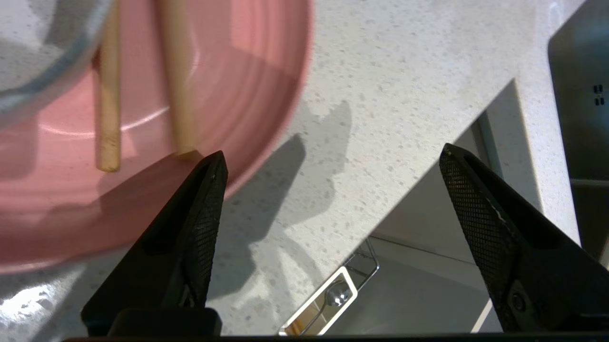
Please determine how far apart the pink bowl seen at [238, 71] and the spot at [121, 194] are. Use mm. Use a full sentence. In the real scene, the pink bowl seen at [238, 71] and the spot at [121, 194] are separated by 75 mm, point to point.
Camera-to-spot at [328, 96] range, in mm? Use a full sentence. The depth of the spot at [328, 96] is 183 mm.
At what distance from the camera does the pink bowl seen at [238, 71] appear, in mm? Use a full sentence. Looking through the camera, the pink bowl seen at [238, 71] is about 148 mm away.
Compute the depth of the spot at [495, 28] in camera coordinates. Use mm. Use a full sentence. The scene depth at the spot at [495, 28] is 291 mm.
